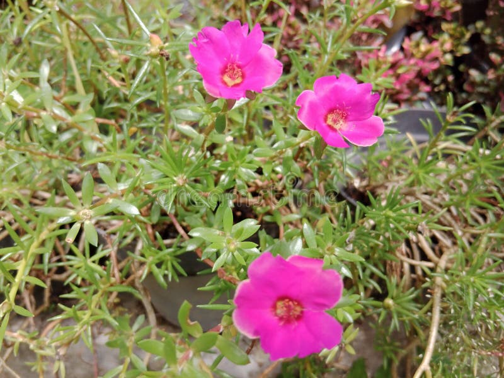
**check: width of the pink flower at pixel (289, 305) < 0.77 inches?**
no

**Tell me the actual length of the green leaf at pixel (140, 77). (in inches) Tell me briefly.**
I'd put the green leaf at pixel (140, 77) at 0.7 inches.

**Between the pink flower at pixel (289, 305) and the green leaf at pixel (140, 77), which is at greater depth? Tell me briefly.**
The green leaf is deeper.

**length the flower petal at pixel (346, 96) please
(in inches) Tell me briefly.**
I'd say 1.0 inches.

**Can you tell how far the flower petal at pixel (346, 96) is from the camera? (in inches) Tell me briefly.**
That's 8.7 inches.

